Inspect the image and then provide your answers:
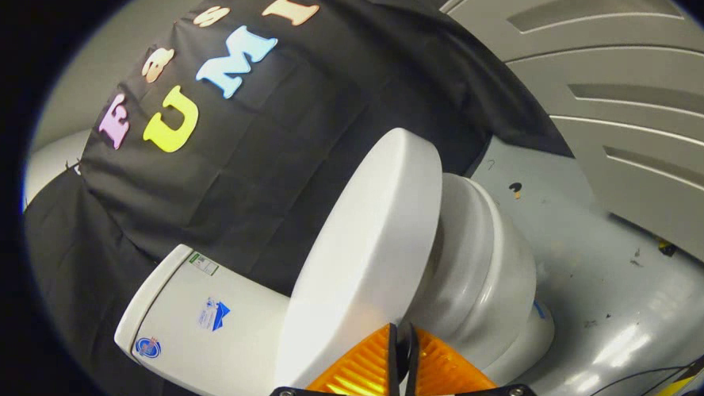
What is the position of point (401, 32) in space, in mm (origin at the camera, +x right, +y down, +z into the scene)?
(151, -784, 844)

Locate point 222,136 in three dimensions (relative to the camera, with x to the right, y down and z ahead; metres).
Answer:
(-0.580, -0.310, 1.015)

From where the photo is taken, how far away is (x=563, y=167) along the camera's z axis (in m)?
0.53

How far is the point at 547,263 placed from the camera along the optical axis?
43.0cm

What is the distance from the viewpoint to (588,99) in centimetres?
19.4

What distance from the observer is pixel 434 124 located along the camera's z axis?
99.2 centimetres

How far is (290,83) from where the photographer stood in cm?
97.1

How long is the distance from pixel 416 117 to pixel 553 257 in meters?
0.79

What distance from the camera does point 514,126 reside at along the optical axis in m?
0.82

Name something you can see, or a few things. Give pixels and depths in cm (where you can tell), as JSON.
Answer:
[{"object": "glossy grey floor", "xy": [606, 281], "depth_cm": 28.0}, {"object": "thin cable", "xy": [629, 376]}, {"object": "white tank", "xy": [200, 319], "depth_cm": 35.4}, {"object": "grey panelled wall", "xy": [637, 105]}]

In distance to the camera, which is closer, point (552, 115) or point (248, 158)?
point (552, 115)

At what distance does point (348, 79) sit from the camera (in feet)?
3.15

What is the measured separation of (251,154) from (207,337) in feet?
2.79

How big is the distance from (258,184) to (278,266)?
407 millimetres

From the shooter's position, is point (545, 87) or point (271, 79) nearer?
point (545, 87)

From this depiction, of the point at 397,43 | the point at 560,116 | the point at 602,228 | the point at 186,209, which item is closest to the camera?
the point at 560,116

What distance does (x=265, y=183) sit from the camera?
1034mm

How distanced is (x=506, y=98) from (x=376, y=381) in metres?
1.03
